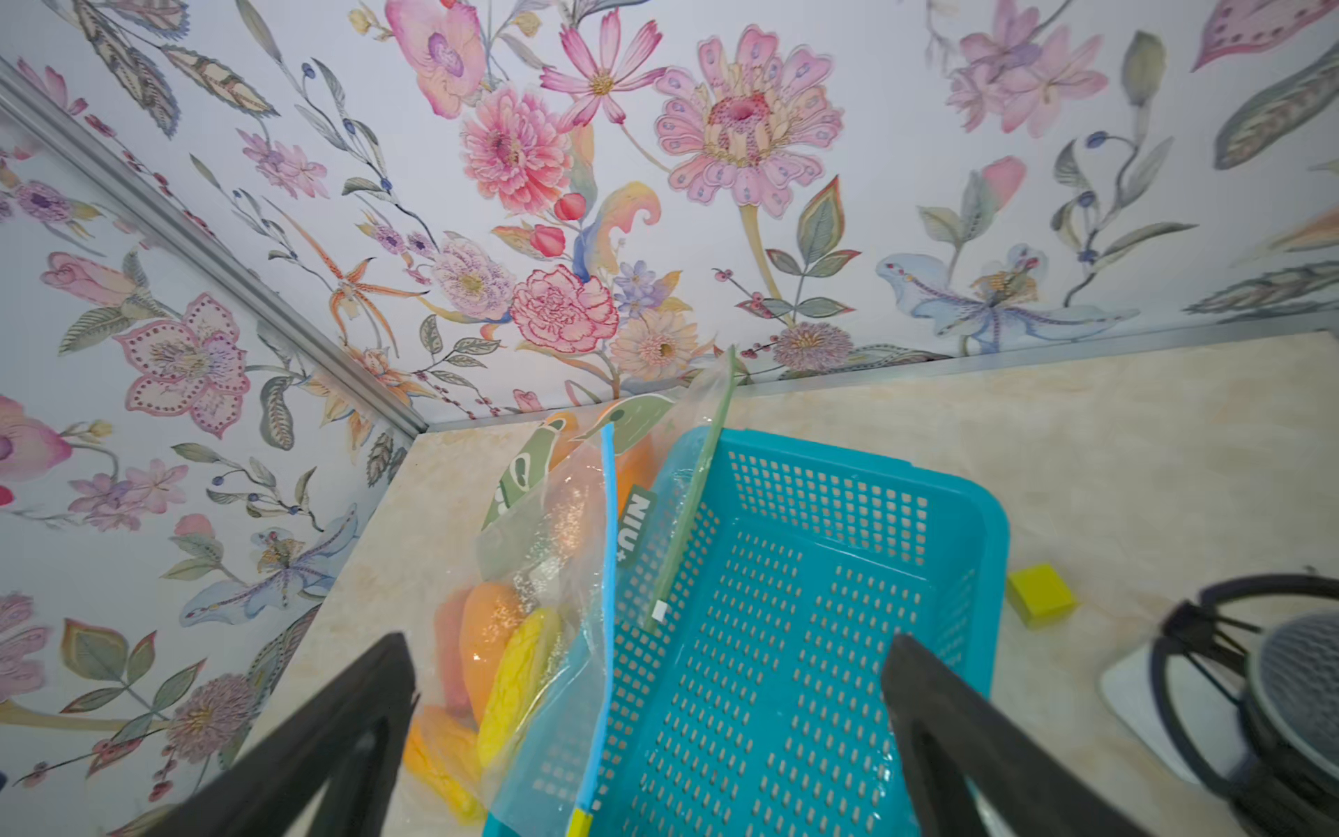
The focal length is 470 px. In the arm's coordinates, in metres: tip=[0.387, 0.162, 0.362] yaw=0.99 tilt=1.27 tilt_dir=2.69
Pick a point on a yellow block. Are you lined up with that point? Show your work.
Yellow block: pixel (1040, 596)
Spot straight below the gripper: (852, 832)
Offset right in the picture ≈ 0.164 m
Offset up in the picture ≈ 0.113 m
Picture right, in the arm's axes = (cos(yaw), sin(yaw)) = (cos(0.99), sin(0.99)) = (0.549, 0.836)
Picture up, in the arm's axes = (-sin(yaw), cos(yaw)) = (-0.836, 0.549)
Move = offset right · picture right + offset up · picture up = 0.164 · (0.549, 0.836) + 0.113 · (-0.836, 0.549) = (-0.004, 0.199) m
New position = tip + move = (0.387, 0.162) + (-0.004, 0.199) = (0.383, 0.361) m
Length of the move = √((-0.004)² + 0.199²) = 0.199 m
Lined up (within 0.02 m)? 0.199 ≥ 0.02, so no
